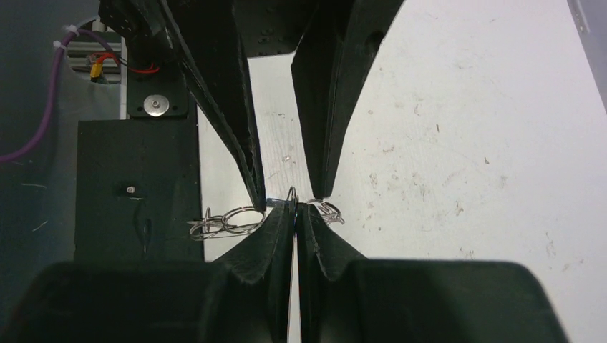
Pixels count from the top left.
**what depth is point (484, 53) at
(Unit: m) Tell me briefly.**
That's 0.528 m.

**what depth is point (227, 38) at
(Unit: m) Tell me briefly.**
Point (227, 38) sits about 0.095 m away.

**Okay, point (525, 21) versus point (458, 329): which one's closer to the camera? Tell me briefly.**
That would be point (458, 329).

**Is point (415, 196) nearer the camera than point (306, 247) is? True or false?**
false

